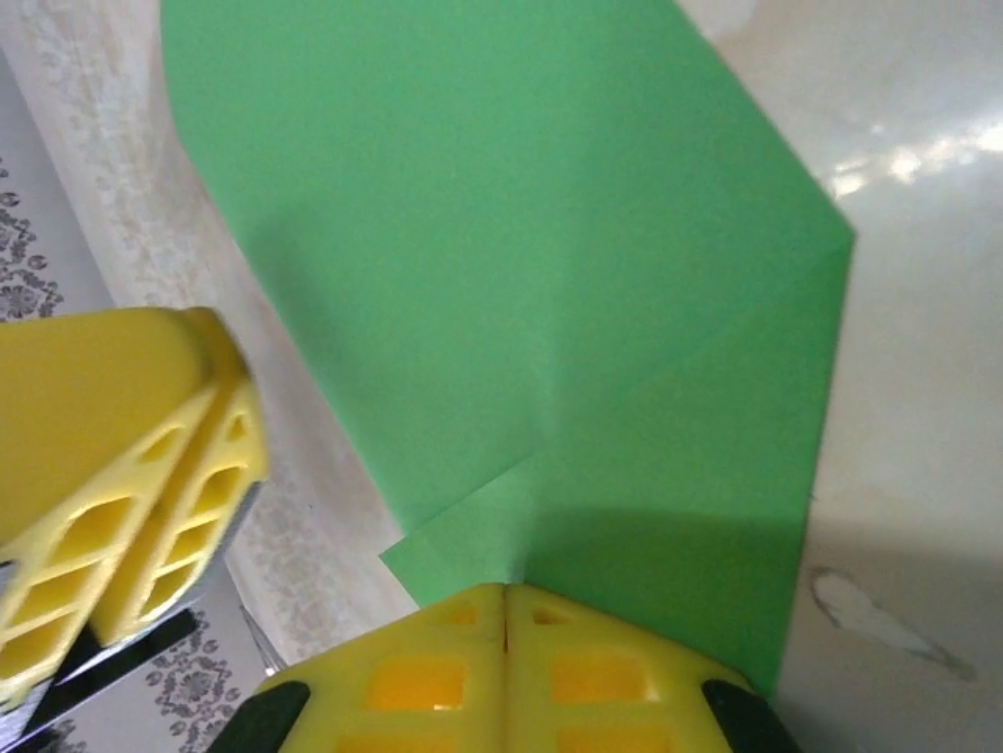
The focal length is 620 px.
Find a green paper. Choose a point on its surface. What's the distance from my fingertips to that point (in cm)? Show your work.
Where the fingertips would meet: pixel (505, 616), depth ≈ 9.3 cm
Green paper: pixel (660, 516), depth ≈ 6.6 cm
Ahead = object depth - fingertip depth = 6.6 - 9.3 = -2.7 cm
Right of the fingertips ≈ 1.6 cm
Down from the fingertips ≈ -2.1 cm
Straight-line distance = sqrt(ahead^2 + right^2 + down^2) = sqrt((-2.7)^2 + 1.6^2 + (-2.1)^2) = 3.8 cm
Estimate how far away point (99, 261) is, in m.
0.50
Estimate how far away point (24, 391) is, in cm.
7.9
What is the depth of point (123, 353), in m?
0.09
